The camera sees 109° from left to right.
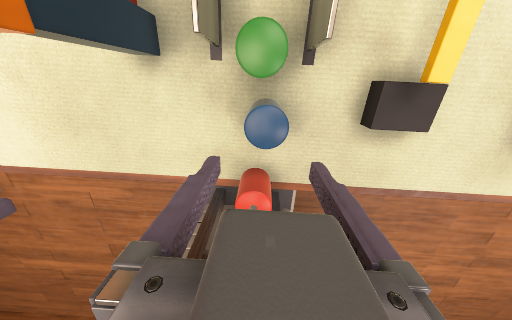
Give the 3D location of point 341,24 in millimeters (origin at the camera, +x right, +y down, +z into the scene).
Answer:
(122, -194, 264)

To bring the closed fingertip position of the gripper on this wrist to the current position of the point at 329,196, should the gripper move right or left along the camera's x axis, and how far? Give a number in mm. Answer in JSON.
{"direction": "right", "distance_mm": 39}

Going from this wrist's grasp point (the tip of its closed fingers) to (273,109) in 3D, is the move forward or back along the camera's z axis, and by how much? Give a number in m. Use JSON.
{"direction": "forward", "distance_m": 0.064}

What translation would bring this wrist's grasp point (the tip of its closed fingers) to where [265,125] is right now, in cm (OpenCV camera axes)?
(0.4, -5.2, 7.3)

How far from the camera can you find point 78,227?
1.512m

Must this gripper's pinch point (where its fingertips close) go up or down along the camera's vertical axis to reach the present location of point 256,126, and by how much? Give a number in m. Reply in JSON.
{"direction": "up", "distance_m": 0.050}

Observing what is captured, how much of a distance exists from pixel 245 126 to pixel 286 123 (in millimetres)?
54

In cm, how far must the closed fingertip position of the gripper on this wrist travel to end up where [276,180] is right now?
20.8

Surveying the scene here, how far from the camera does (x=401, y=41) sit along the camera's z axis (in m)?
0.270

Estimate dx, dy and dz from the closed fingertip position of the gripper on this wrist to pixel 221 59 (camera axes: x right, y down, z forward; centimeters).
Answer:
(-6.2, -16.3, 11.9)

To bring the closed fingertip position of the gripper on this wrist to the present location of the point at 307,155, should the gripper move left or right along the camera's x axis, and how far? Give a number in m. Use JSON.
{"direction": "right", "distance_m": 0.088}

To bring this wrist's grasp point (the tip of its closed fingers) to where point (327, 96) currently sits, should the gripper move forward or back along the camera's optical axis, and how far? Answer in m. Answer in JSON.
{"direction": "forward", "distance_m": 0.136}

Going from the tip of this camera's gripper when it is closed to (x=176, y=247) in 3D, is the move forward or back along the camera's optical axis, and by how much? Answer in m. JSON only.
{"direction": "back", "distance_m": 0.087}

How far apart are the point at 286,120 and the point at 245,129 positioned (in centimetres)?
5.5

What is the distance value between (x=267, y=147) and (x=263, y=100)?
79 mm

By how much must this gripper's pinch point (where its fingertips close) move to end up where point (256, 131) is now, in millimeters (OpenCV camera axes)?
(-8, -44, 76)

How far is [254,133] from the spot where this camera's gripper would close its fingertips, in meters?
0.089

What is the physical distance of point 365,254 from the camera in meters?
0.078

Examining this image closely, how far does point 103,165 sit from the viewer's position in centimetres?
37.1

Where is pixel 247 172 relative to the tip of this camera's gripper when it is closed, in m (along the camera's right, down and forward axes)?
(-0.024, 0.017, 0.182)
